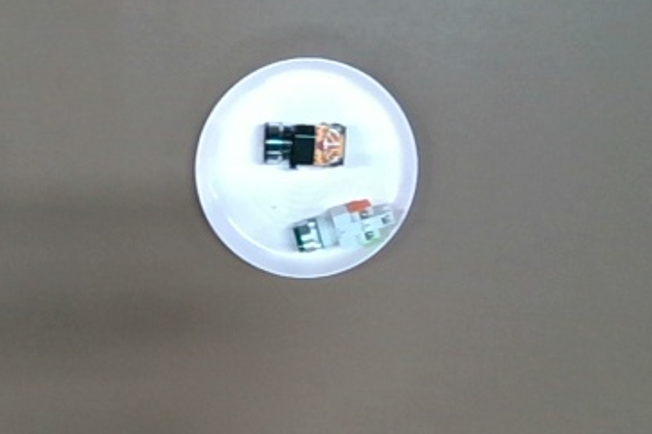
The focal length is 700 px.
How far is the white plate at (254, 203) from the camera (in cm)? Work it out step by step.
Physical size ≈ 18.6 cm
Opposite edges: (196, 168), (417, 168)
Size in the image = 417 - 196 = 221 px
Depth = focal length × physical size / size in the image = 700 × 18.6 / 221 = 58.9 cm
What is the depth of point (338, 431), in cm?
65.2
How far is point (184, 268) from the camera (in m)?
0.627
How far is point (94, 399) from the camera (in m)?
0.659
